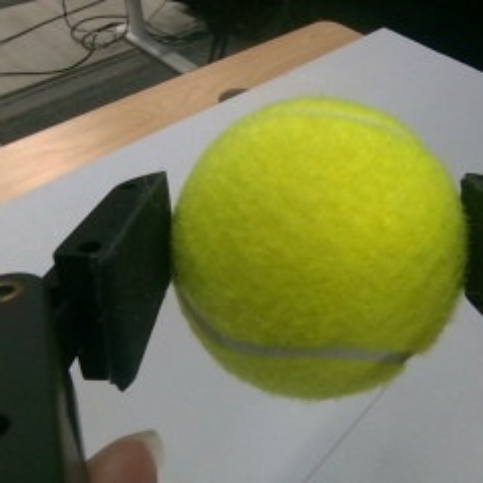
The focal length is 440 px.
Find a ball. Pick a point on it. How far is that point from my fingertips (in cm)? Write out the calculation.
Where the fingertips would meet: pixel (305, 222), depth: about 10.8 cm
Ball: pixel (316, 246), depth: about 6.6 cm
Forward = object depth - fingertip depth = 6.6 - 10.8 = -4.2 cm
Right of the fingertips: about 0.0 cm
Down from the fingertips: about 0.5 cm
Distance = sqrt(forward^2 + right^2 + down^2) = sqrt((-4.2)^2 + 0.0^2 + 0.5^2) = 4.2 cm
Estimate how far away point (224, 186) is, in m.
0.07
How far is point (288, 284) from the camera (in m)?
0.07
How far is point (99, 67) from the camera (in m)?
1.83
